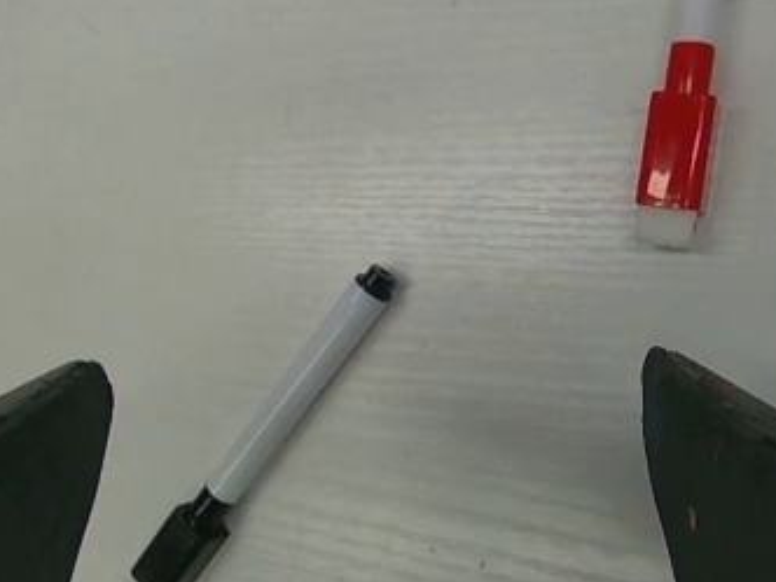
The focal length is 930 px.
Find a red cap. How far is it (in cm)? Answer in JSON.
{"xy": [683, 113], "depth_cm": 18.2}
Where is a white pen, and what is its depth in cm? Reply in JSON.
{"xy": [190, 541], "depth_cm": 22.9}
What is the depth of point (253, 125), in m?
0.237
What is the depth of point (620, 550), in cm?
19.5
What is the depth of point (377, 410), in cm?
22.0
